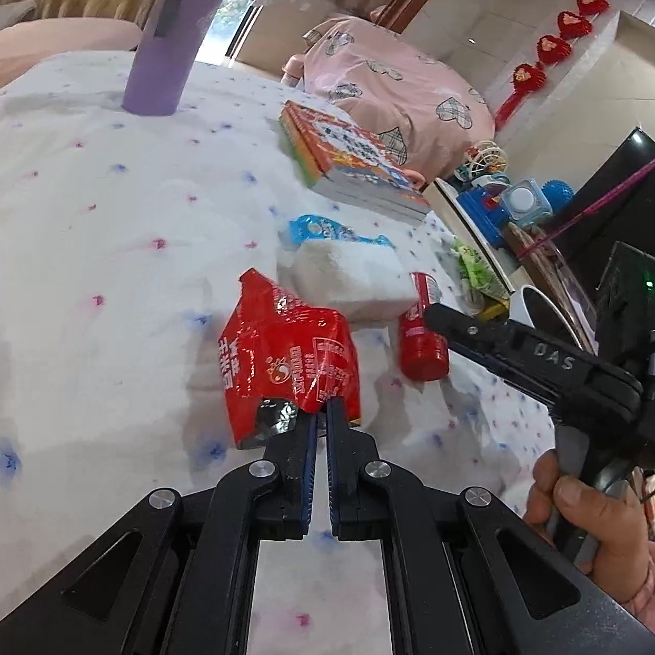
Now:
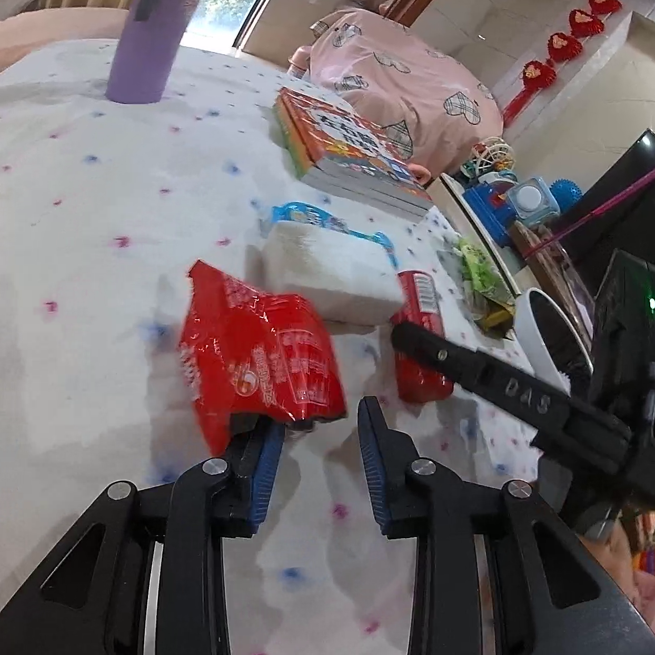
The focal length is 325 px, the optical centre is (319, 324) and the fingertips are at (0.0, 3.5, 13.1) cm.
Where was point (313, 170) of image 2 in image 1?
[322, 180]
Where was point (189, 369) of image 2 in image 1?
[226, 361]
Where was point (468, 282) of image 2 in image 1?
[465, 280]
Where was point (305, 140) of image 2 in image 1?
[314, 152]
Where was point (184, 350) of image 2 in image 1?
[224, 344]
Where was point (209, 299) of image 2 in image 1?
[255, 304]
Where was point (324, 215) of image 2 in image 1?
[335, 225]
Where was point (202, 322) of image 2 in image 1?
[247, 322]
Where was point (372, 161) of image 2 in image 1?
[374, 170]
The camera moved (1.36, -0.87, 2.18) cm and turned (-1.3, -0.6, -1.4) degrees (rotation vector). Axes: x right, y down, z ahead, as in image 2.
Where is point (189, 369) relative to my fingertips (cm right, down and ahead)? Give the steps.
In image 1: (226, 361)
Lens distortion: too large to triangulate
Depth ≈ 11.4 cm
Right of the camera ≈ -4.9 cm
Down from the camera ≈ 1.7 cm
From the fingertips = (right, down, depth) - fingertips = (-4.9, 1.7, 11.4) - (0.0, 3.5, 13.1) = (-4.9, -1.8, -1.7) cm
Would closing now pinch that exact spot? no
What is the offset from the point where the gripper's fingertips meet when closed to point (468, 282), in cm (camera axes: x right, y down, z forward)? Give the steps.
In image 1: (465, 280)
Lens distortion: small
Without the rotation = (465, 280) rotated by (1.3, 0.6, 1.4) degrees = (471, 276)
Shift in y = 276 - 282 = -6 px, too small to triangulate
Depth ≈ 30.4 cm
Right of the camera ≈ 15.1 cm
Down from the camera ≈ -4.2 cm
From the fingertips = (right, down, depth) - fingertips = (15.1, -4.2, 30.4) - (0.0, 3.5, 13.1) = (15.1, -7.7, 17.3) cm
Would closing now pinch that exact spot? no
